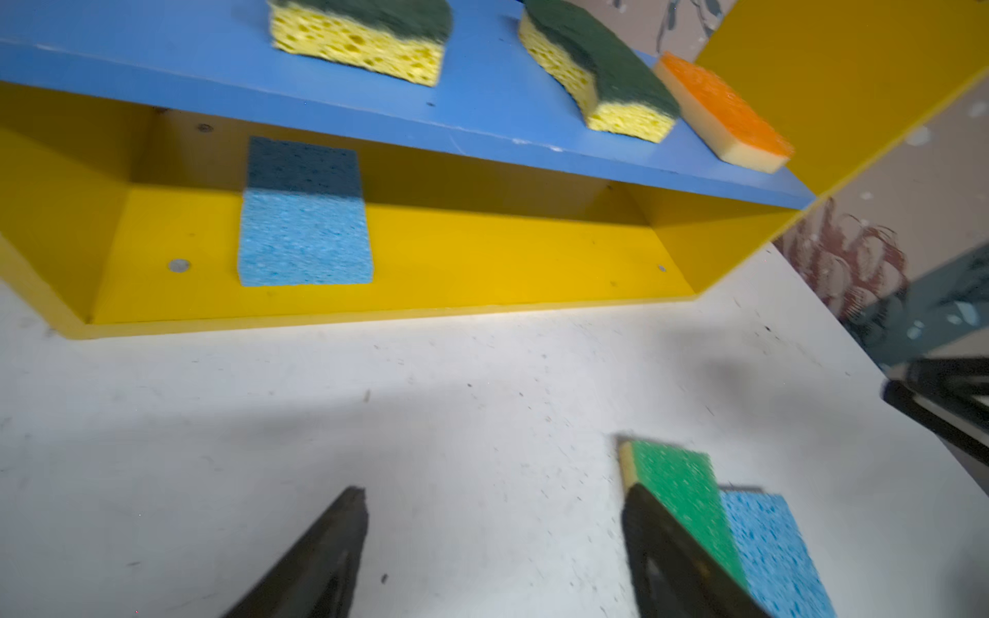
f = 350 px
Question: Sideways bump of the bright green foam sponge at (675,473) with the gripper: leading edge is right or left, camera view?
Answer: Right.

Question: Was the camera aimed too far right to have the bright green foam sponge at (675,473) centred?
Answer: No.

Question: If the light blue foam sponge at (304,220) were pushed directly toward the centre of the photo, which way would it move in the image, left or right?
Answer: Right.

